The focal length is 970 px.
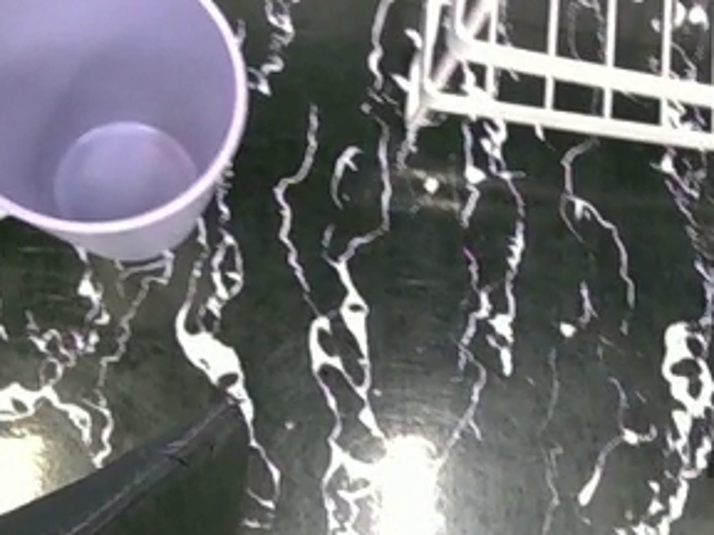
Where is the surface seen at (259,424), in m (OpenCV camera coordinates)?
(-0.040, 0.066, 0.411)

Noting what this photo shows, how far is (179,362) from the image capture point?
1.348ft

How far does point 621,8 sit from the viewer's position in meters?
0.467

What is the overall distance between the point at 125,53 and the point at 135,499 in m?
0.283

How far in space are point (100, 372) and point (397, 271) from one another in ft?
0.425

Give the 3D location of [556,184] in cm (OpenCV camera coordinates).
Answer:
(9.3, -3.9, 44.7)

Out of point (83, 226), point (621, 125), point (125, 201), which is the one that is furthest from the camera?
point (125, 201)

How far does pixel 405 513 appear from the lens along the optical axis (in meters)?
0.413

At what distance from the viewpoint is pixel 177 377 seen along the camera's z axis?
16.13 inches

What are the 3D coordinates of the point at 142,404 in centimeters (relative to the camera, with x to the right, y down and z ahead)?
(-8.6, 5.6, 40.6)

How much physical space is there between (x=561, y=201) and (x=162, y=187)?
6.97 inches

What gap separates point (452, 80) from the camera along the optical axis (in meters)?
0.449

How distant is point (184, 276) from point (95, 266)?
35 millimetres

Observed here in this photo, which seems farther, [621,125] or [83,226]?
[621,125]

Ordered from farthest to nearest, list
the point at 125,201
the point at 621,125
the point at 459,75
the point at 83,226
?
the point at 459,75 > the point at 125,201 > the point at 621,125 > the point at 83,226

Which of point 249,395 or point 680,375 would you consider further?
point 680,375

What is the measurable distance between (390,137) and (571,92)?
91 mm

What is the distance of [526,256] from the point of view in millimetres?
439

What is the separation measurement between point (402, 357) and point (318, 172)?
0.293 ft

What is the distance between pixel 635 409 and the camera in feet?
1.424

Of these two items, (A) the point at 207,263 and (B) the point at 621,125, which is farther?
(A) the point at 207,263

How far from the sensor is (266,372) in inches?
16.33

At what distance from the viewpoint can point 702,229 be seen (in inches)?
17.86
